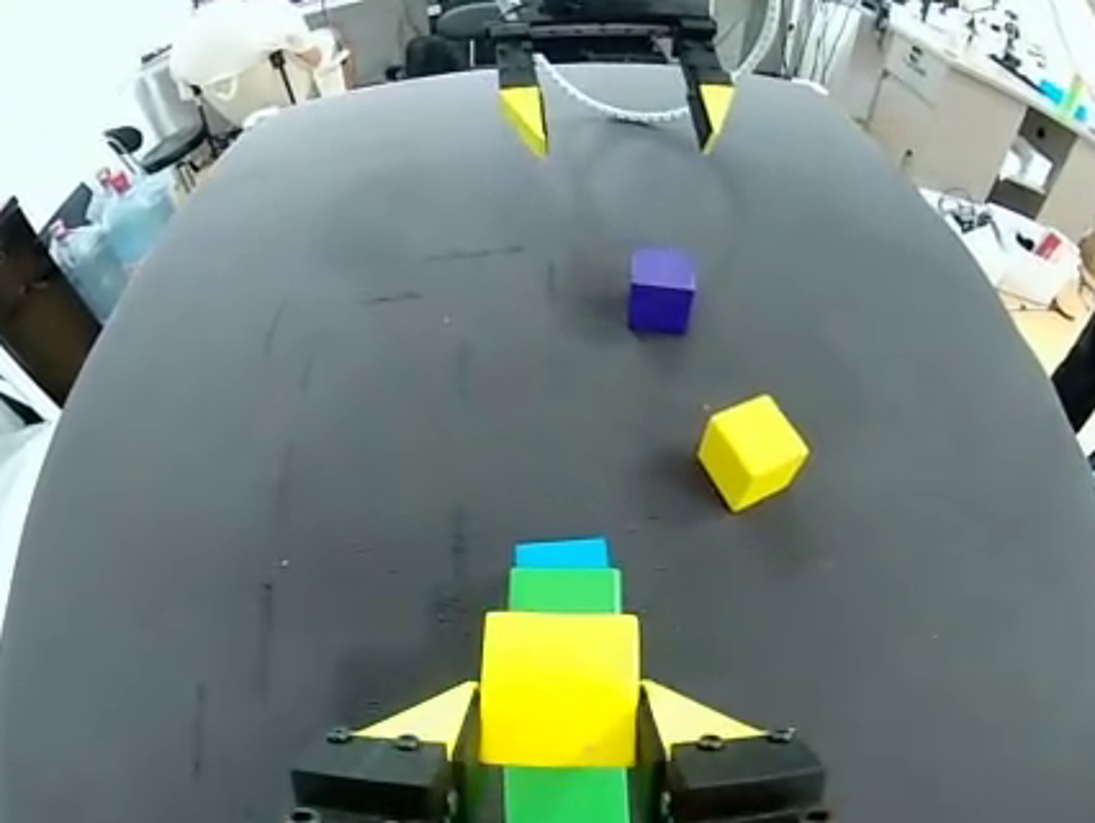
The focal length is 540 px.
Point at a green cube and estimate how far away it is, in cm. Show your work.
Position in the image: (559, 590)
Edges: (510, 591), (620, 591)
Span in the image = 620 - 510 = 110 px
Real span: about 2.9 cm
Distance = focal length * real span / span in the image = 540 * 2.9 / 110 = 14.2 cm
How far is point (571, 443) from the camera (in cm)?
23.4
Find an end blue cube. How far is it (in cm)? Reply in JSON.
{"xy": [661, 268], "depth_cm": 24.4}
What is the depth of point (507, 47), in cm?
23.0
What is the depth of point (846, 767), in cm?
16.5
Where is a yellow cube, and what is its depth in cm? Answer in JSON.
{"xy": [751, 453], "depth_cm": 19.5}
